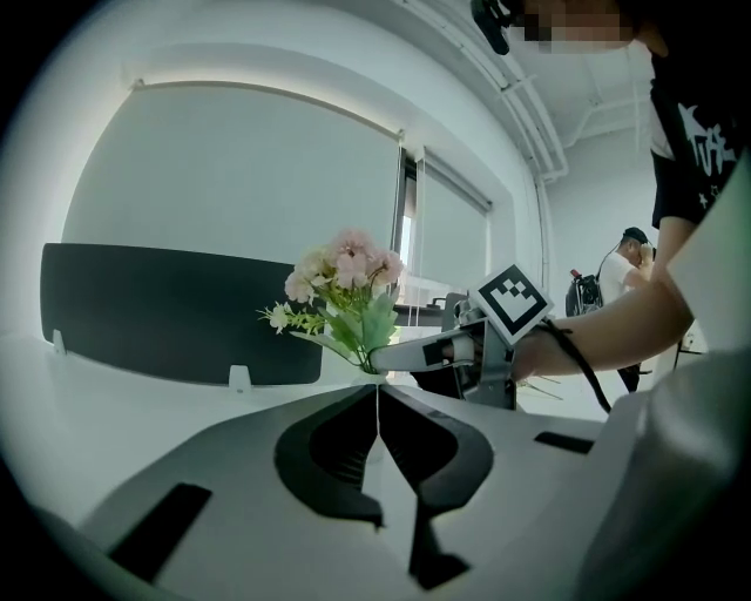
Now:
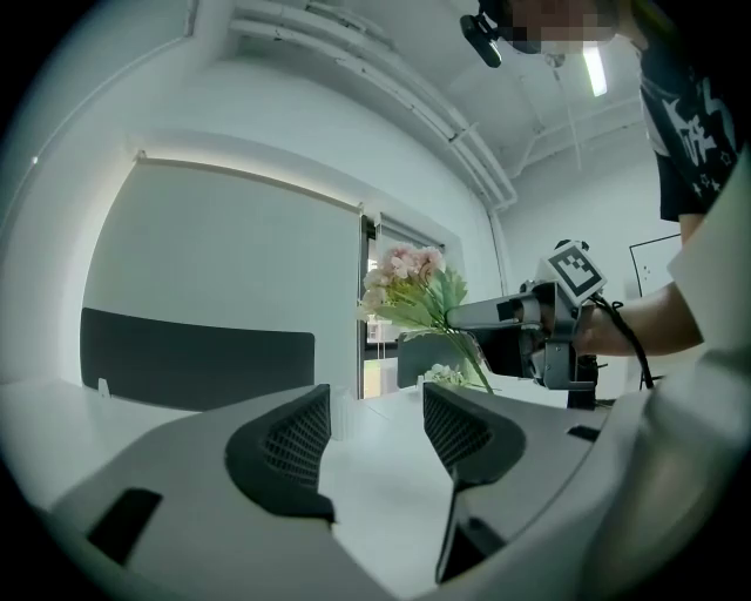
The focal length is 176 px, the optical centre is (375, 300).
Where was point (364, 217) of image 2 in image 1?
[403, 150]
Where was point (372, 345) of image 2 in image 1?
[402, 308]
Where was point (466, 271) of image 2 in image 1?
[516, 236]
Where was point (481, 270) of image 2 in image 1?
[528, 240]
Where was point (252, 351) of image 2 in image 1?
[228, 292]
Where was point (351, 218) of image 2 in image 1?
[390, 146]
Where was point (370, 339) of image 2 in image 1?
[399, 301]
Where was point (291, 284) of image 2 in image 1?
[304, 212]
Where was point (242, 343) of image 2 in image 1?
[213, 277]
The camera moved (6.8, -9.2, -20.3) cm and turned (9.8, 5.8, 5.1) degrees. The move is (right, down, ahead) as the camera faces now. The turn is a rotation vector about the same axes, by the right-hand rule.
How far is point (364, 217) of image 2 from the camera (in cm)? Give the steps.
In image 1: (403, 150)
Lens distortion: too large to triangulate
Depth by eye ≈ 104.4 cm
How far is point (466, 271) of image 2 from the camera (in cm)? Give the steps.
In image 1: (516, 236)
Lens distortion: too large to triangulate
Depth by eye ≈ 127.6 cm
